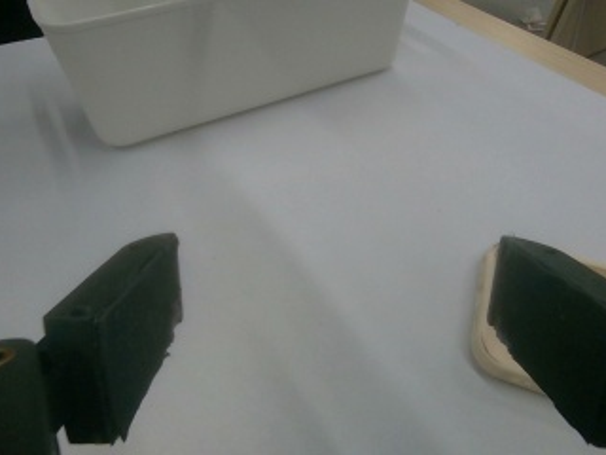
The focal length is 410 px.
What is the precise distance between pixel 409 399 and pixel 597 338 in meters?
0.133

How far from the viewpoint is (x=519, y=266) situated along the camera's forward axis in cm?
8.8

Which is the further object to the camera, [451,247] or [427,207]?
[427,207]

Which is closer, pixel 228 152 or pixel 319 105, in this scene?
pixel 228 152

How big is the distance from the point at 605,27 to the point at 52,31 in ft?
7.165

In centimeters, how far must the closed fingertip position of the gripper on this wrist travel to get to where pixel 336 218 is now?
14.6

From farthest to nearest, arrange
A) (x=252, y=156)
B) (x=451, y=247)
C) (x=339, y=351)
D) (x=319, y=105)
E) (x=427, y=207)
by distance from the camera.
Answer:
(x=319, y=105)
(x=252, y=156)
(x=427, y=207)
(x=451, y=247)
(x=339, y=351)

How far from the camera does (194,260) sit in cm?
23.7

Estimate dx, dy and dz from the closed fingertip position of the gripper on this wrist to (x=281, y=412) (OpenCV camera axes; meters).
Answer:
(-0.017, 0.076, 0.072)

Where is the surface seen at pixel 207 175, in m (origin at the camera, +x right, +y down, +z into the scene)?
(-0.066, -0.036, 0.283)

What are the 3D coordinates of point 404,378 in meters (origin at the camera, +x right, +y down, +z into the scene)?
(0.047, 0.071, 0.193)

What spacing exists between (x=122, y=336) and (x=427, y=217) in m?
0.219

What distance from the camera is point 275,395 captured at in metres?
0.189

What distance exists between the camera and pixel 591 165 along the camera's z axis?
28.6 centimetres

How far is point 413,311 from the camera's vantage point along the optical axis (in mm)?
216

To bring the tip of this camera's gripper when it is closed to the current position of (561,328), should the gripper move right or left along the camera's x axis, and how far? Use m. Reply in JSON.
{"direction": "right", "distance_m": 0.041}

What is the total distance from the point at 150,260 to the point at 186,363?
0.133 metres

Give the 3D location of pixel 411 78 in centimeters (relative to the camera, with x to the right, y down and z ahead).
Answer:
(9.6, -13.1, 36.2)

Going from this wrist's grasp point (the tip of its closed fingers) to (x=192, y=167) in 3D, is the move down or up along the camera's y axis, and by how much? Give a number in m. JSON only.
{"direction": "up", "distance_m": 0.048}

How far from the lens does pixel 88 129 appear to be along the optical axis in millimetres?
315

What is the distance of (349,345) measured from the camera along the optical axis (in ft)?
0.670

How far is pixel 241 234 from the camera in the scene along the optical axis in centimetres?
25.0

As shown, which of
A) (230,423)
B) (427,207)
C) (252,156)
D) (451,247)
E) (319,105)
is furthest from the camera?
(319,105)

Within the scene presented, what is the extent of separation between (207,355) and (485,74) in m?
0.331

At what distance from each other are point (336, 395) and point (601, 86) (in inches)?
15.22

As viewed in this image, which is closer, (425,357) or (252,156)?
(425,357)

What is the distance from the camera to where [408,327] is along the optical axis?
21.0 cm
